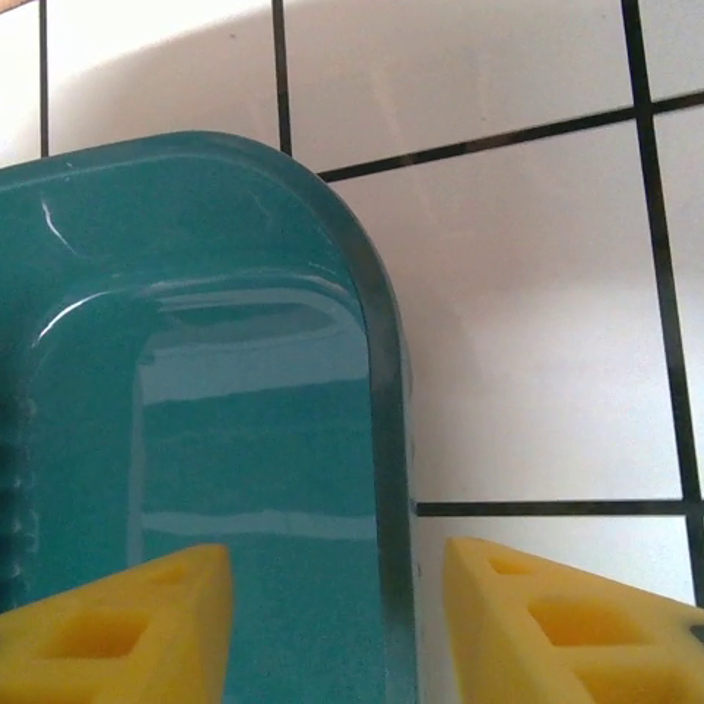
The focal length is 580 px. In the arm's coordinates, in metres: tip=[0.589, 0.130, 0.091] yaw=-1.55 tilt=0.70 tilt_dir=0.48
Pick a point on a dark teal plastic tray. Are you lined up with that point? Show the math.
Dark teal plastic tray: at (389, 440)
Spot straight below the gripper: (423, 518)
Gap right in the picture ~ 0.008 m (measured in the arm's xy plane; from this camera angle, the point appears left of the landing spot)
Gap up in the picture ~ 0.021 m
Picture right, in the arm's axes = (cos(yaw), sin(yaw)) = (cos(-1.55), sin(-1.55)) = (0.021, -1.000)
Picture up, in the arm's axes = (-sin(yaw), cos(yaw)) = (1.000, 0.021)
Move = gap right * picture right + gap up * picture up = 0.008 * (0.021, -1.000) + 0.021 * (1.000, 0.021) = (0.021, -0.008) m
New position = tip + move = (0.589, 0.130) + (0.021, -0.008) = (0.610, 0.122) m
Distance to move = sqrt(0.021**2 + (-0.008)**2) = 0.022 m
Lined up (within 0.02 m)? 0.022 >= 0.02, so no
